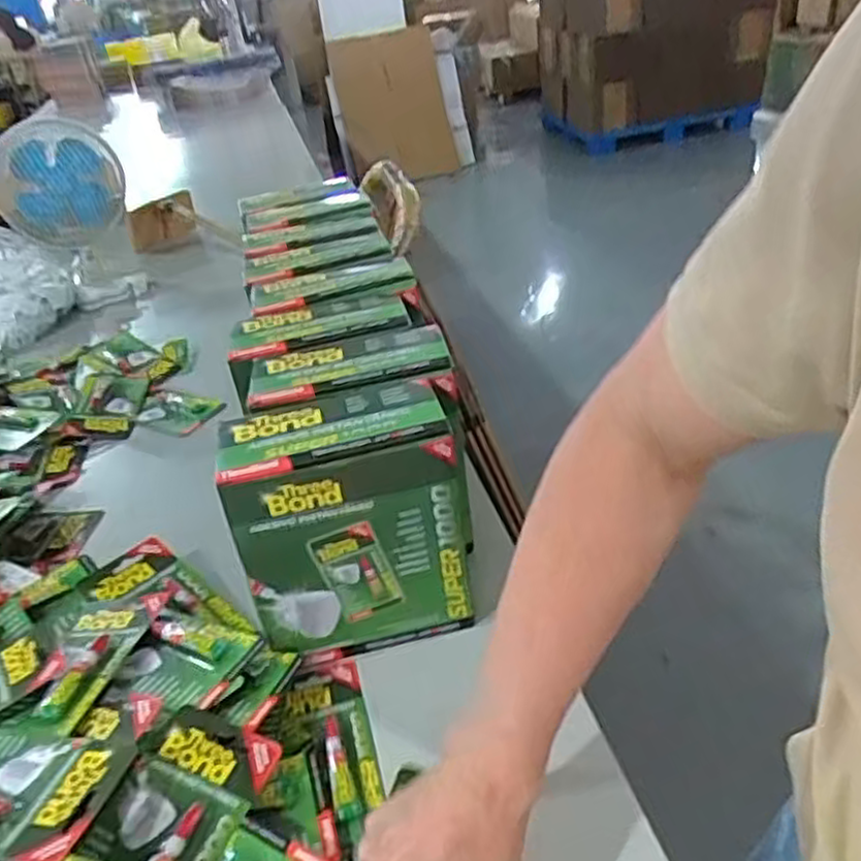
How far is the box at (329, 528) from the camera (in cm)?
64.4
